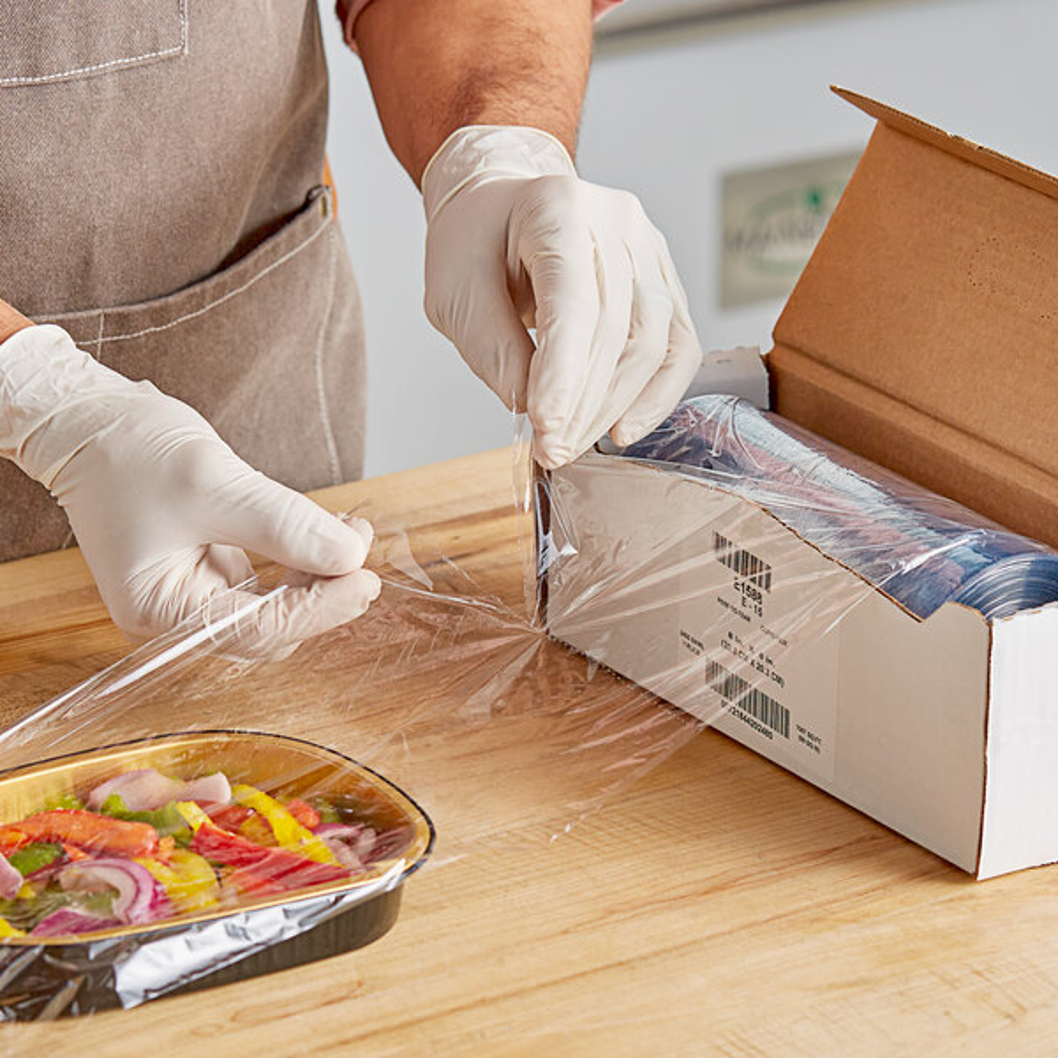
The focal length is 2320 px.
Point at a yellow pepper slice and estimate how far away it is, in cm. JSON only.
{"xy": [284, 826], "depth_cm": 95.7}
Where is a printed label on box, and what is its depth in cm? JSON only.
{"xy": [764, 640], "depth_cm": 105.0}
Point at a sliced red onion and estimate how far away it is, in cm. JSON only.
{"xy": [159, 789], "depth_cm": 98.1}
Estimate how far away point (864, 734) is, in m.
1.012
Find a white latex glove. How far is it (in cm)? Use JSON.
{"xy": [554, 288], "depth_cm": 110.1}
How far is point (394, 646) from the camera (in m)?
1.078
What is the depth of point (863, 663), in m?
1.003
